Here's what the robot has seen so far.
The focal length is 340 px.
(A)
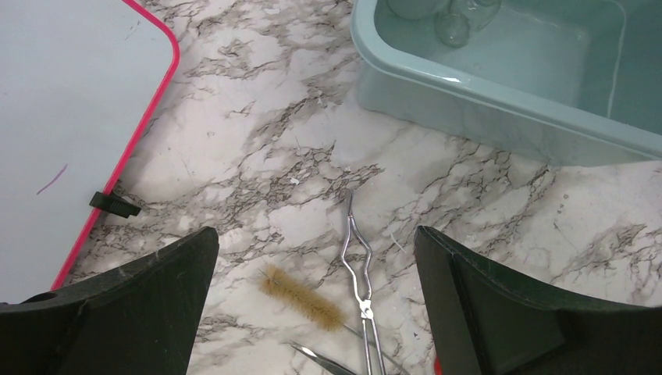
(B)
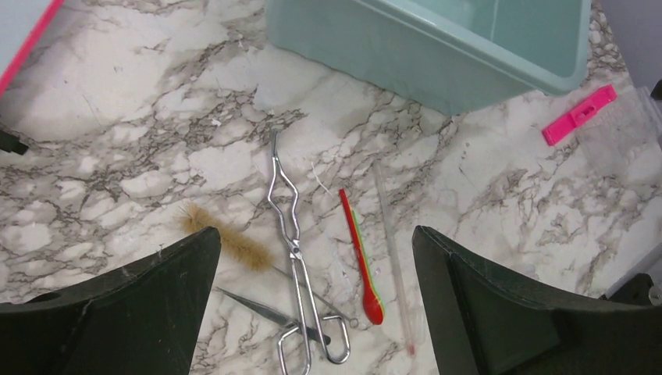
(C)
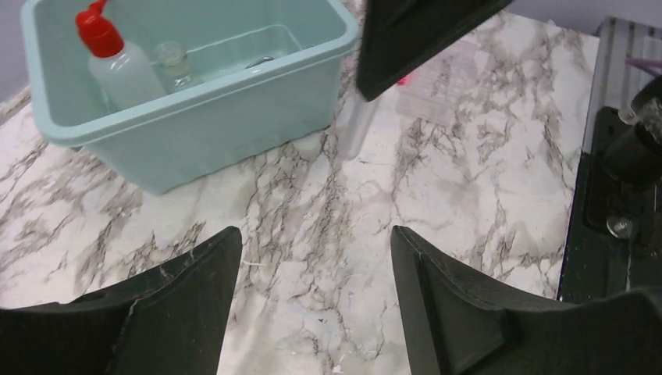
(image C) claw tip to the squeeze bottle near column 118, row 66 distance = 33.7 cm
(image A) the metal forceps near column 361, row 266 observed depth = 33.8 cm
